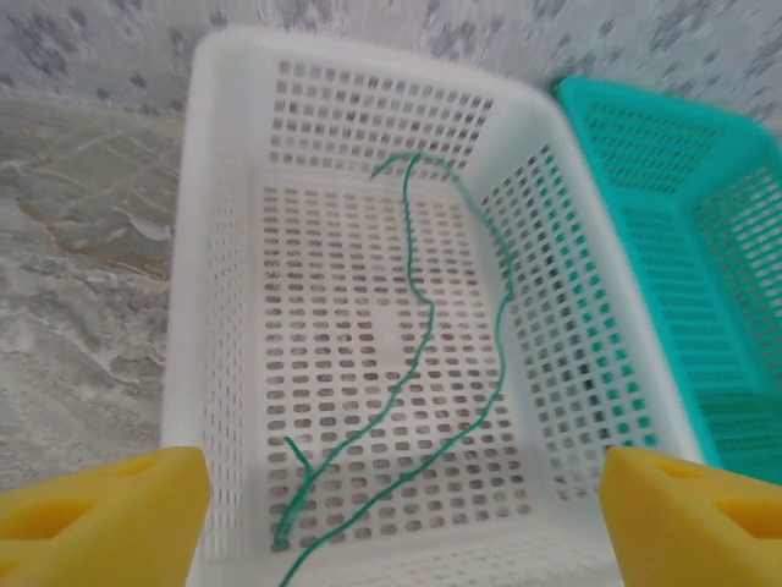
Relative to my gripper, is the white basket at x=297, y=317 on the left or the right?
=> Going by the photo, left.
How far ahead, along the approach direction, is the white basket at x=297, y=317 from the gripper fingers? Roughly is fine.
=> Around 0.22 m to go.
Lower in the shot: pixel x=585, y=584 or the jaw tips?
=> Pixel x=585, y=584 is lower in the shot.
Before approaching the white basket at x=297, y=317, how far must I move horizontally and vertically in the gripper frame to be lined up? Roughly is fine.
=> The gripper should go 0.07 m left and 0.08 m down.
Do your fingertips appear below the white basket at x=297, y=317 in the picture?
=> Yes.
